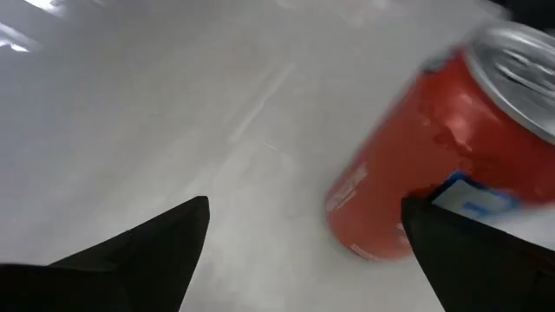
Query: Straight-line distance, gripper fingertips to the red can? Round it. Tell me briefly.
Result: From the fingertips, the distance to the red can comes to 6 cm.
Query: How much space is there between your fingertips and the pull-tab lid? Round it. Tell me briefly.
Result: The straight-line distance between the gripper tips and the pull-tab lid is 9 cm.
